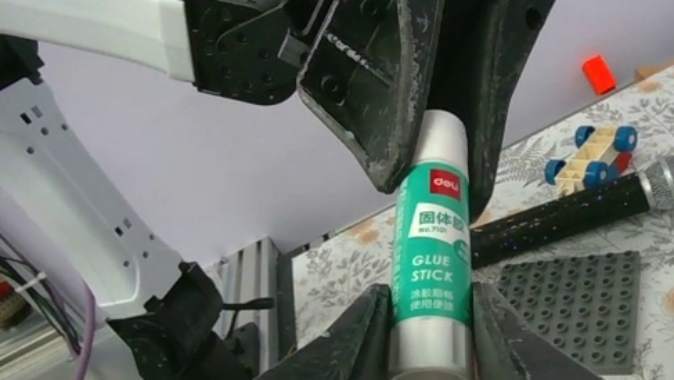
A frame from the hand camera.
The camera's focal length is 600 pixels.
Depth comparison of the point at (258, 216) and the point at (526, 152): the farther is the point at (258, 216).
A string stretched from the point at (188, 166) to the point at (536, 58) would measure 19.7 inches.
The camera's distance to the point at (320, 13) comes out to 8.9 inches.
The image puts the point at (536, 58) at a depth of 32.4 inches.
